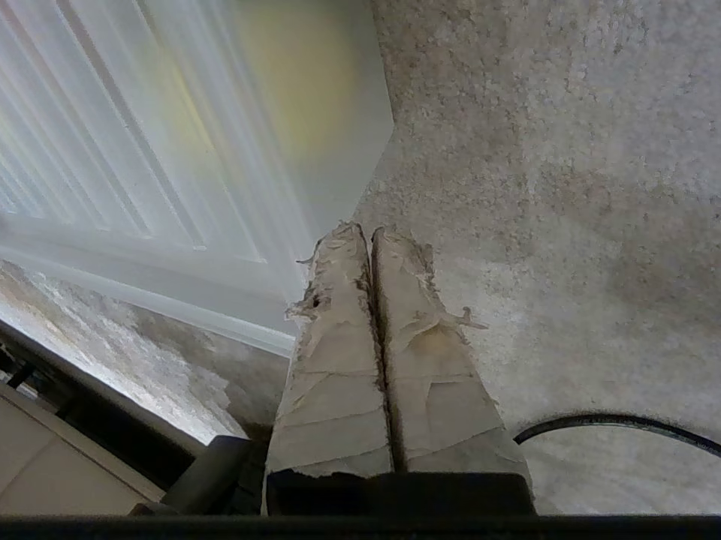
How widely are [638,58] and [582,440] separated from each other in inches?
8.80

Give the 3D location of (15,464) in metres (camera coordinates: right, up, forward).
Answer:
(-0.743, -0.420, 0.979)

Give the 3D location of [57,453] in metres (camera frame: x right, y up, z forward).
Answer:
(-0.661, -0.401, 0.999)

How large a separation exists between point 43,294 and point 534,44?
0.819 meters

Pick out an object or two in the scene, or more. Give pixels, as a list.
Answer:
- box (129, 149)

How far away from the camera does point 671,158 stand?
15.5 cm

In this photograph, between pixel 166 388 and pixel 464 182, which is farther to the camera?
pixel 166 388

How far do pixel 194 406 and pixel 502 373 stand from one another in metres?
0.614

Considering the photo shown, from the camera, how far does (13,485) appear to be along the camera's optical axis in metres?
0.957

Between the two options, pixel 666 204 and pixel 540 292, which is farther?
pixel 540 292

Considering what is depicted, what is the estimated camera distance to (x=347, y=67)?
185 millimetres

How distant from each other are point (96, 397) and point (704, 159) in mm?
1577

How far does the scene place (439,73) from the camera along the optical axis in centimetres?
17.2

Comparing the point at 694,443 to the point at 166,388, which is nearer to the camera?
the point at 694,443

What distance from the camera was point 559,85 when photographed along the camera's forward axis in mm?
156

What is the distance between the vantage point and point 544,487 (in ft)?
1.166

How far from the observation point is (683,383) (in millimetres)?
218

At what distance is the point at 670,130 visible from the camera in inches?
5.89
